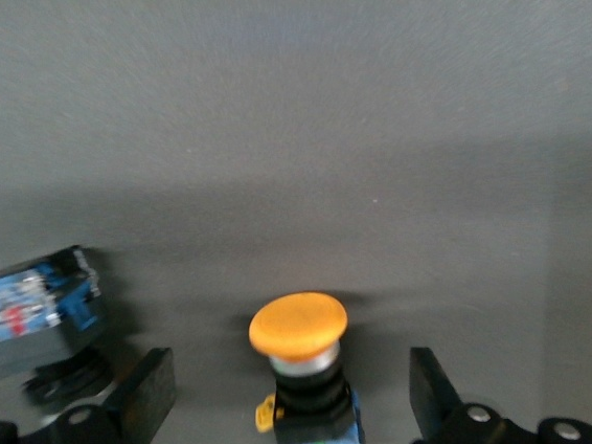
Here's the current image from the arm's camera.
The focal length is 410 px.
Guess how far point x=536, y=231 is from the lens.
6.6 inches.
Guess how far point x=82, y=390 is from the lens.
6.6 inches.
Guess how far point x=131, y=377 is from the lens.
5.1 inches.
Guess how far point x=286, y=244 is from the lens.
6.9 inches.
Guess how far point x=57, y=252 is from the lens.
6.7 inches.
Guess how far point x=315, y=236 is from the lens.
6.8 inches.
